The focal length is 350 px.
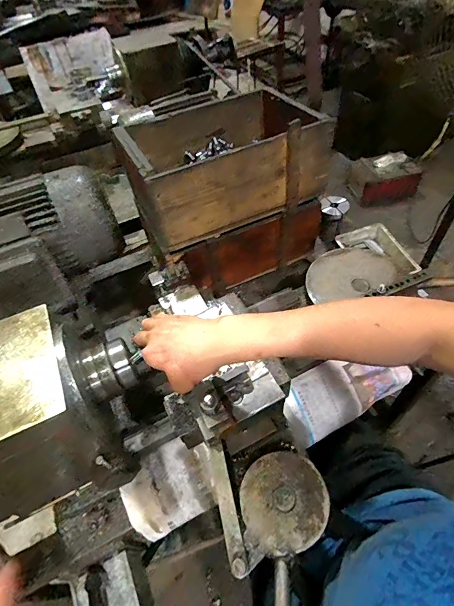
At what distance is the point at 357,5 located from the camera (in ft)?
6.37

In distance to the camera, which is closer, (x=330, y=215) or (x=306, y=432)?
(x=306, y=432)

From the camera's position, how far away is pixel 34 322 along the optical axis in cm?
42.3

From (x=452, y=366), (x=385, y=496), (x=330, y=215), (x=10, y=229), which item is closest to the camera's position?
(x=452, y=366)

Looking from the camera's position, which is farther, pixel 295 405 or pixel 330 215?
pixel 330 215

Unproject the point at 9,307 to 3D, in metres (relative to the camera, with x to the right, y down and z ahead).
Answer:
(-0.363, 0.008, 0.591)

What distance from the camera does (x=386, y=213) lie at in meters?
2.13

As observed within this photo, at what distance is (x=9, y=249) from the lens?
55.8cm

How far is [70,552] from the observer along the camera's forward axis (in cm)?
53.7

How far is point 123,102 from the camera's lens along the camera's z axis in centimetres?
123.5

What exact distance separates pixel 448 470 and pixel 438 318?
1060mm

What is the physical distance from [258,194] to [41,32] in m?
2.41

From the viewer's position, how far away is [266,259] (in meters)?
0.80

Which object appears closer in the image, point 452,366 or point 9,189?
point 452,366

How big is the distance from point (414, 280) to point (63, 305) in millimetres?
621

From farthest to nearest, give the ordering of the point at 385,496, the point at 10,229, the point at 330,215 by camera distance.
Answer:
the point at 330,215 > the point at 10,229 > the point at 385,496

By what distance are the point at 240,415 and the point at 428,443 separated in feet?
3.63

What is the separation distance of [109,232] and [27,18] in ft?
7.52

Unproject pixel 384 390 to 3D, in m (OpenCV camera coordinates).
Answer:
(0.284, 0.157, 0.623)

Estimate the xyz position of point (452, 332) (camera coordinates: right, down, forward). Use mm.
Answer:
(200, 26, 304)

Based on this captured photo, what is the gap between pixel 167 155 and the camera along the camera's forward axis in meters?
0.75

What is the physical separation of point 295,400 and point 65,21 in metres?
2.73

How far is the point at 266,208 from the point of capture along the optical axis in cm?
67.4
